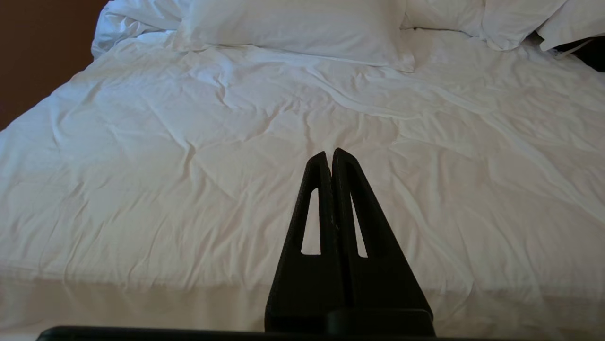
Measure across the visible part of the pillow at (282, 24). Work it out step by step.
Physical span ≈ 73.8 cm
Edges: (185, 15), (400, 35)
Apparent span = √((400 − 185)² + (35 − 15)²) = 216 px
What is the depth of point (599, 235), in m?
0.464
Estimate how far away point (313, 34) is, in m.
0.949
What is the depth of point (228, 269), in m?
0.468
